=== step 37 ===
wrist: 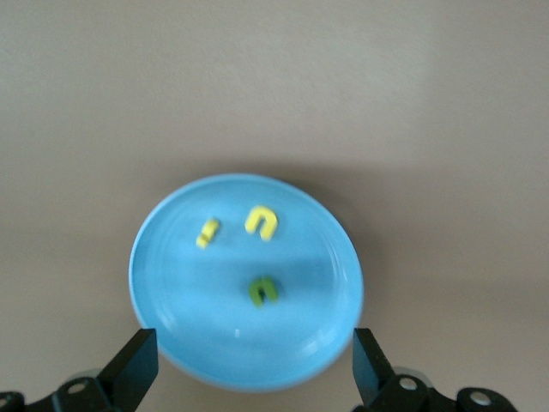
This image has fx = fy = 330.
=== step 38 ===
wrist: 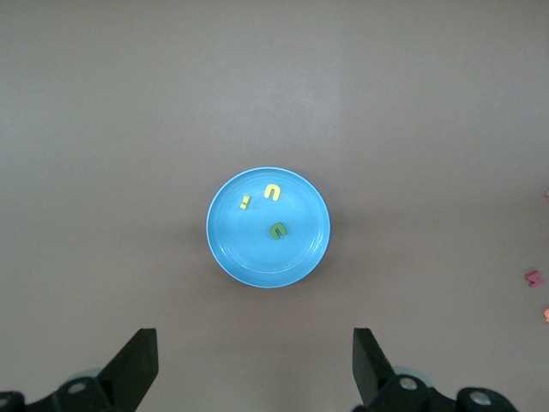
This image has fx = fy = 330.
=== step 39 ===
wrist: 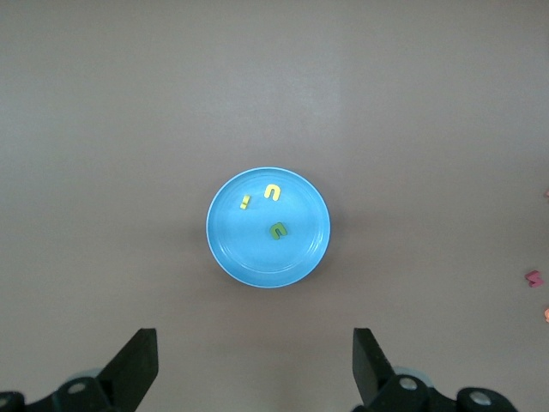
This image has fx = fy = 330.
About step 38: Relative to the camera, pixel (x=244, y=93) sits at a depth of 520 mm.
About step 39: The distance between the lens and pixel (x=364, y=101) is 522 mm.
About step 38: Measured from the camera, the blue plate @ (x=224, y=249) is 547 mm away.
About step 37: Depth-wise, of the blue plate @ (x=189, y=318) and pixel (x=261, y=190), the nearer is pixel (x=261, y=190).
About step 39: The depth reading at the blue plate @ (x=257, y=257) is 557 mm.
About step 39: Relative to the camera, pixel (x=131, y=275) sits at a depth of 569 mm.
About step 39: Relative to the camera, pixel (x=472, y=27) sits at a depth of 504 mm.
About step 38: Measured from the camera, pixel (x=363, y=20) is 502 mm away.
